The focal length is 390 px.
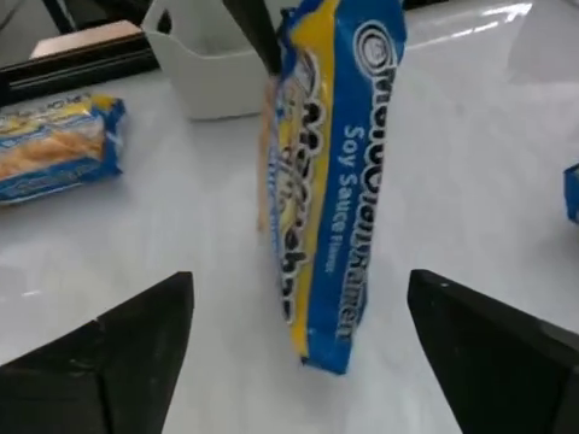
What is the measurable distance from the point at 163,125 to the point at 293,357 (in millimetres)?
241

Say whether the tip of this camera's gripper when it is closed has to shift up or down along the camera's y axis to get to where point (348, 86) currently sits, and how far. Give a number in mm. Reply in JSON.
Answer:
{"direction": "up", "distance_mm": 55}

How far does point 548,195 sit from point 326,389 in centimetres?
17.4

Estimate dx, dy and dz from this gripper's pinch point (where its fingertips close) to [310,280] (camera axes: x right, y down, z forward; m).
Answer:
(0.004, 0.002, 0.020)

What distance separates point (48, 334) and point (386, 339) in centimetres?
18.3

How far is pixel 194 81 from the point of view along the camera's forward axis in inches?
11.87

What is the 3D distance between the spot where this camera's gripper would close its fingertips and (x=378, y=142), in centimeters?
4.6

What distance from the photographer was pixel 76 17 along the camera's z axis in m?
2.201

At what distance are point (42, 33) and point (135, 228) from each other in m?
3.604

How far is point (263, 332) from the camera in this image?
19.8cm

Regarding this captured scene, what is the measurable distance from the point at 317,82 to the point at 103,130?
23.8 centimetres

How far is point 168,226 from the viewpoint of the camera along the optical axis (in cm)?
25.6

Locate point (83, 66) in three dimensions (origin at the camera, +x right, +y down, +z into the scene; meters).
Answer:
(-0.224, -0.164, 0.408)

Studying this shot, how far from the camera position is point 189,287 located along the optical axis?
0.327 feet

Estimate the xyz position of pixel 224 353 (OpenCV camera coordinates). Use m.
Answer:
(-0.032, 0.068, 0.192)

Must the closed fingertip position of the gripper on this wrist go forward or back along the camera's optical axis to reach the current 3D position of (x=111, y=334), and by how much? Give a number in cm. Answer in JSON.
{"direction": "back", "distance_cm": 4.4}

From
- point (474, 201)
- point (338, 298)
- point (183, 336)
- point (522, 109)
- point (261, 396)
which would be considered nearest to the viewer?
point (183, 336)

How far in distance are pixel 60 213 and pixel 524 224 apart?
0.304 meters

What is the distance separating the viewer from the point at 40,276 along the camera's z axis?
0.778ft

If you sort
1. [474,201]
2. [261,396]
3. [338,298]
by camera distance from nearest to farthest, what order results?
[338,298], [261,396], [474,201]

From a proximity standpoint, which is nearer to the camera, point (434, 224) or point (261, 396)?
point (261, 396)

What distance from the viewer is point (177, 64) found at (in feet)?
0.959

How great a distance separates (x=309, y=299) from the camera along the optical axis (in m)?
0.132

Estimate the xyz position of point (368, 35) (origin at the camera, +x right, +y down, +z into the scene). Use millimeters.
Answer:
(21, -49, 106)

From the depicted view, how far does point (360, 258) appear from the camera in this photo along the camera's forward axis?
0.404ft

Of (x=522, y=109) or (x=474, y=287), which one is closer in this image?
(x=474, y=287)

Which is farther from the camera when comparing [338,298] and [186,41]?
[186,41]
